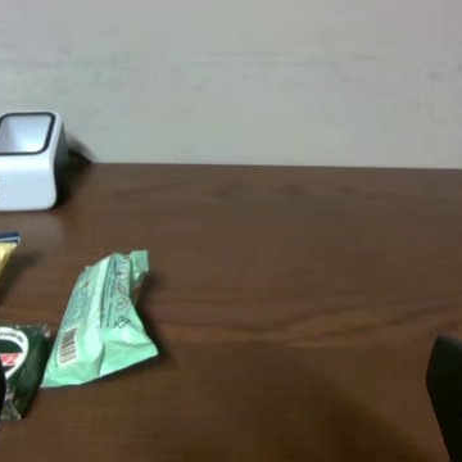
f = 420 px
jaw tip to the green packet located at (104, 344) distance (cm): 20
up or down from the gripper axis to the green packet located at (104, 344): down
